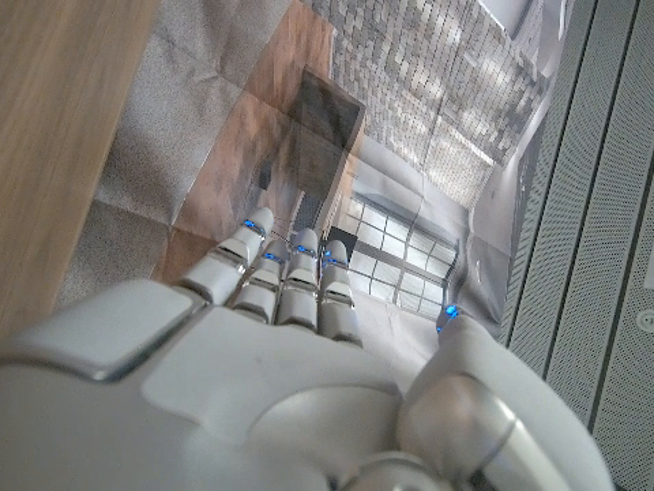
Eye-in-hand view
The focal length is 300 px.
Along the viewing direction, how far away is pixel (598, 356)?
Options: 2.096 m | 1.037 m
1.037 m
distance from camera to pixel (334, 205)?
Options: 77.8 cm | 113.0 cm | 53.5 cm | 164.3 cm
53.5 cm
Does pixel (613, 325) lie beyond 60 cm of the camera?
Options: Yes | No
Yes
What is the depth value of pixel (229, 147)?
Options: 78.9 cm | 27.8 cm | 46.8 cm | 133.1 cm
46.8 cm
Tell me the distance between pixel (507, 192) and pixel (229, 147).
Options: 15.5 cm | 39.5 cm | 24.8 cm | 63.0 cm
63.0 cm
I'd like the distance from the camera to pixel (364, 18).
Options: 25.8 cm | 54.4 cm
54.4 cm
